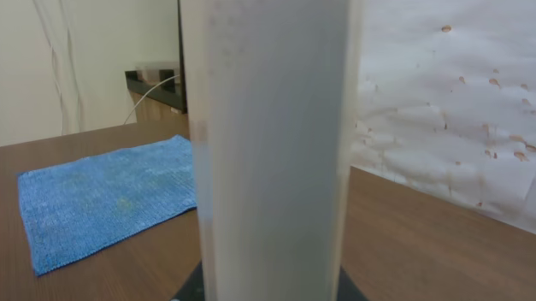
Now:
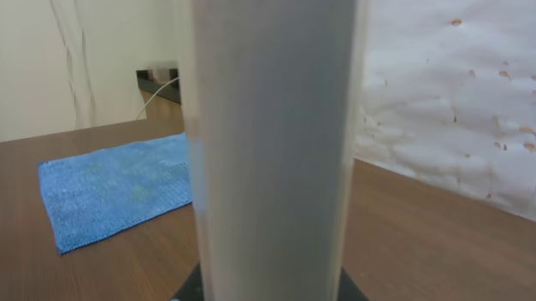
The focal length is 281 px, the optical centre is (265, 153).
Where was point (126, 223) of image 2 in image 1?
[109, 240]
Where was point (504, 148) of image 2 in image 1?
[494, 156]
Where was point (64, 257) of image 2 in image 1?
[41, 280]
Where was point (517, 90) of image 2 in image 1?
[507, 98]
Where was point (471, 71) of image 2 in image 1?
[461, 78]
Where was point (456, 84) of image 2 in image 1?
[446, 90]
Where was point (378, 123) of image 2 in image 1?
[369, 129]
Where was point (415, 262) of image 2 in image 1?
[406, 277]
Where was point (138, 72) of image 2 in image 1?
[126, 73]
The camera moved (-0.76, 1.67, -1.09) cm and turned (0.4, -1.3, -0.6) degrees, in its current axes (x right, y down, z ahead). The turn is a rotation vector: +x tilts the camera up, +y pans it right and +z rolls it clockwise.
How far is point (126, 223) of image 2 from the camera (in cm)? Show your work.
Match in image 1: (109, 240)
Lens distortion: small
Without the rotation = (109, 240) rotated by (-0.4, 1.3, 0.6) degrees = (116, 239)
Parallax in y = 239 − 223 = 16 px
Pixels from centre = 239 − 153 = 86 px
Depth = (focal length × move down − pixels from centre × move ahead) ÷ parallax = (281 × 1.67 − 86 × (-1.09)) ÷ 16 = (469.27 − (-93.74)) ÷ 16 = 563.01 ÷ 16 = 35.2 cm
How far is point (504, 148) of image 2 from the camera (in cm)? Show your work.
Match in image 1: (494, 156)
Lens distortion: small
Without the rotation = (494, 156) rotated by (-0.4, 1.3, 0.6) degrees = (505, 161)
Parallax in y = 161 − 148 = 13 px
Pixels from centre = 161 − 153 = 8 px
Depth = (focal length × move down − pixels from centre × move ahead) ÷ parallax = (281 × 1.67 − 8 × (-1.09)) ÷ 13 = (469.27 − (-8.72)) ÷ 13 = 477.99 ÷ 13 = 36.8 cm
